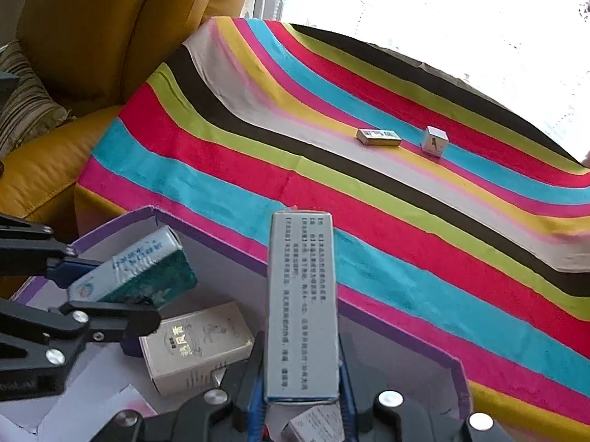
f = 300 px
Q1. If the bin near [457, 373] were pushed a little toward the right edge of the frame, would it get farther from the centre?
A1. Yes.

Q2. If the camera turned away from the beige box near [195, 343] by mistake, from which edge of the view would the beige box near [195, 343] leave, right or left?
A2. Left.

